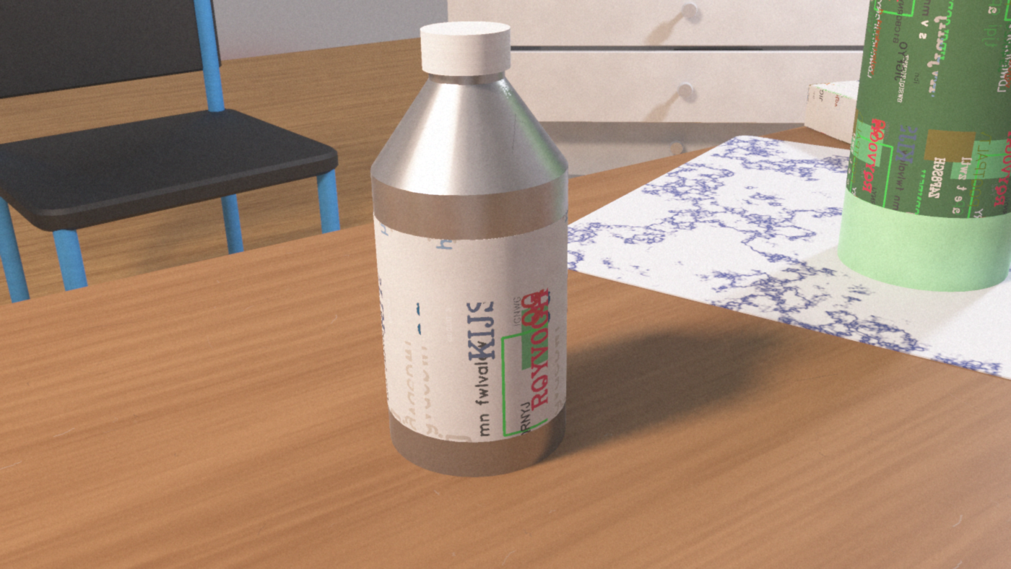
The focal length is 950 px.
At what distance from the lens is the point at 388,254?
328 millimetres

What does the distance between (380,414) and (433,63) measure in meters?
0.150

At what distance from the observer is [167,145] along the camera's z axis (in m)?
1.476

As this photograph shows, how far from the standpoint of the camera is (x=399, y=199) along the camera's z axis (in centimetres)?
31.3

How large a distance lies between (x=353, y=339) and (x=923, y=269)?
29.0cm

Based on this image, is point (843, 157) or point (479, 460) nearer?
point (479, 460)

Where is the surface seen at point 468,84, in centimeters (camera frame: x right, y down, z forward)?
(-1.2, -6.5, 31.2)

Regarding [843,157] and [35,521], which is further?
[843,157]

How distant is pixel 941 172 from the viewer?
1.530 ft

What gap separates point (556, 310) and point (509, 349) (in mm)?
24

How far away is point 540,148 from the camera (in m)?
0.319

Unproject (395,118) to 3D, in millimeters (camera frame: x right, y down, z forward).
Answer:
(-415, -627, 3585)

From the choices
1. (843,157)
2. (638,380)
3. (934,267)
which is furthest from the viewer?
(843,157)

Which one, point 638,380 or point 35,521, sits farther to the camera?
point 638,380

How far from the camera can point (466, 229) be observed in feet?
1.013

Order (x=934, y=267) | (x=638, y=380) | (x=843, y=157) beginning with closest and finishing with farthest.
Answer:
(x=638, y=380) → (x=934, y=267) → (x=843, y=157)

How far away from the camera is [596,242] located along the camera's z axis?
562mm

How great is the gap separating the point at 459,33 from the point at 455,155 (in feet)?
0.129

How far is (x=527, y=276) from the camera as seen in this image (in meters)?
0.322

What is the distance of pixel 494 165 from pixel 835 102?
1.765ft

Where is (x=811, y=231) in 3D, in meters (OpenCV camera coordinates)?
(0.184, -0.032, 0.574)

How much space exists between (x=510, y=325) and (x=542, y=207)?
4.2 centimetres

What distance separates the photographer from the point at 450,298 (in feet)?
1.047
